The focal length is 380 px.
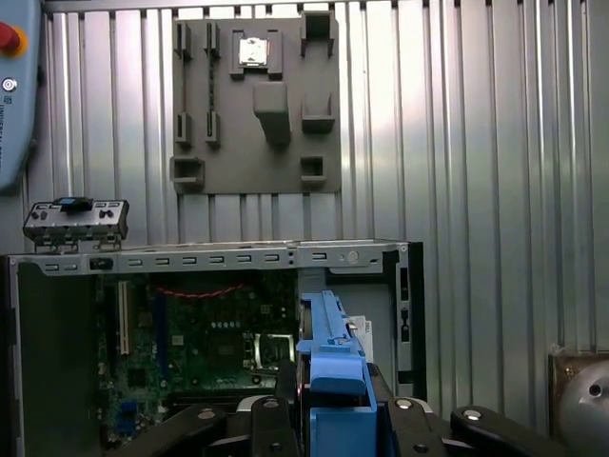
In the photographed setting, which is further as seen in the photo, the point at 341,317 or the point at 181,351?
the point at 181,351

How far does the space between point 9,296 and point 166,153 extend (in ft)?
0.780

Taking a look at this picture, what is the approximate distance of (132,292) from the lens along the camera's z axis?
1.482ft

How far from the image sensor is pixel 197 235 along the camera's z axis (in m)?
0.473

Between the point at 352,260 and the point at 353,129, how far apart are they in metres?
0.230

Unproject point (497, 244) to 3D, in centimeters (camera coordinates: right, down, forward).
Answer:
(24.3, 1.4, 47.3)

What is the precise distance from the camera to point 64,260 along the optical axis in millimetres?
300

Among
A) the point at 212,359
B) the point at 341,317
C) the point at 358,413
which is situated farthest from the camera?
the point at 212,359

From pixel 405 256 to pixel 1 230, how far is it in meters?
0.498

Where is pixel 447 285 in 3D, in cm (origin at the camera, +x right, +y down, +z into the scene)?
(18.0, 6.5, 47.3)

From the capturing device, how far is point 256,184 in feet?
1.534

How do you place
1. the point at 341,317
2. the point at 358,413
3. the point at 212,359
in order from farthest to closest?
the point at 212,359, the point at 341,317, the point at 358,413

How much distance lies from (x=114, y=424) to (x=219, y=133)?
1.237 feet

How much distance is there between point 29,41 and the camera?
43.8 centimetres

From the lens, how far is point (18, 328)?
30.7cm

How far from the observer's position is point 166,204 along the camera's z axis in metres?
0.474

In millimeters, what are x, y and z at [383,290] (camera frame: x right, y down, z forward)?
(66, 48, 313)

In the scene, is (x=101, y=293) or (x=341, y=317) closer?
(x=341, y=317)

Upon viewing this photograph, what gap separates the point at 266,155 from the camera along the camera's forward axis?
46.7cm

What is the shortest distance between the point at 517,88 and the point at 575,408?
399mm

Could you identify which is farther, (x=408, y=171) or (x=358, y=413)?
(x=408, y=171)

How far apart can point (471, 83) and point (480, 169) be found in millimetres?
110

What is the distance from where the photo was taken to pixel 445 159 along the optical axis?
0.474 m
